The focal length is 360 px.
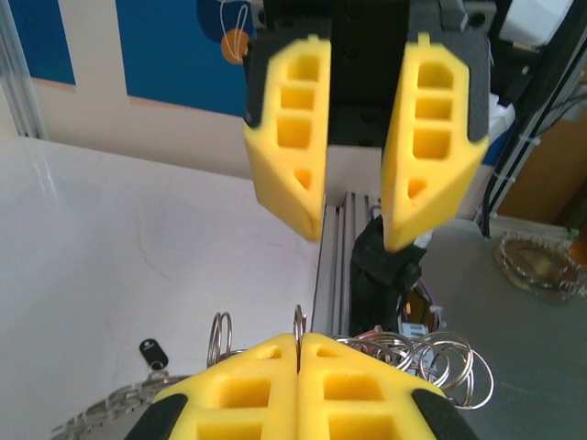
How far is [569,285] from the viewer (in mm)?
642

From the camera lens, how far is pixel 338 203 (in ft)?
2.707

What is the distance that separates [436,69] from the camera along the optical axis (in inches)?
4.45

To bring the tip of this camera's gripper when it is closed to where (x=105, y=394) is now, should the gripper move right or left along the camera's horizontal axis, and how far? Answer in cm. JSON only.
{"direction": "left", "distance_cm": 21.2}

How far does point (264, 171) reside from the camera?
110 millimetres

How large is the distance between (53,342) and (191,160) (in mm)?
479

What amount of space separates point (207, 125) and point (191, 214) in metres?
0.213

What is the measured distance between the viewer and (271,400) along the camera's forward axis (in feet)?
0.208

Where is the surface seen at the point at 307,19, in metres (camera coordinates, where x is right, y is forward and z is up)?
(0.005, 0.129, 0.072)

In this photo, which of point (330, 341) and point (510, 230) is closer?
point (330, 341)

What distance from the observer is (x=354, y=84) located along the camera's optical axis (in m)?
0.150

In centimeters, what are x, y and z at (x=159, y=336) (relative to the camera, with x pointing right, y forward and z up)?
(-17.4, 46.3, -15.1)

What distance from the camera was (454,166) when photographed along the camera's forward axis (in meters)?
0.100

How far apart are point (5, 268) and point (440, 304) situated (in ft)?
2.150

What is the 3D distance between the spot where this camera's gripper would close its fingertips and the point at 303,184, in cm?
4.7

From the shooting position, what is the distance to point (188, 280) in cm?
54.2

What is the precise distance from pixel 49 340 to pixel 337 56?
18.99 inches

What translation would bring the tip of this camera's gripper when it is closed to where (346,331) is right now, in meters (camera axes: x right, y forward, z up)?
(0.073, 0.423, -0.125)

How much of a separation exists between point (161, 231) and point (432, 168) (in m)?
0.585

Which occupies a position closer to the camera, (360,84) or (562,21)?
(360,84)

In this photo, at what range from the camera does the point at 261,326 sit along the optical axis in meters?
0.497

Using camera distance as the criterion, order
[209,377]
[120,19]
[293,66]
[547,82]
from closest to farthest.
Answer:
1. [209,377]
2. [293,66]
3. [547,82]
4. [120,19]

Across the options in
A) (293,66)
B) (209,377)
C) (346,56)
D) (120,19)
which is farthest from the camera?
(120,19)

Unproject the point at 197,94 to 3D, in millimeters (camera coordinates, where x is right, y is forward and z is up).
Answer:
(-195, 726, 252)

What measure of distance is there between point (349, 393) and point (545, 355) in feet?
1.968

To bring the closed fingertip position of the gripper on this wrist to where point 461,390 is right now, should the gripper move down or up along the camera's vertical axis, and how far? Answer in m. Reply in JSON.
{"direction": "down", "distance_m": 0.187}

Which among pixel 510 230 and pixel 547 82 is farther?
pixel 510 230
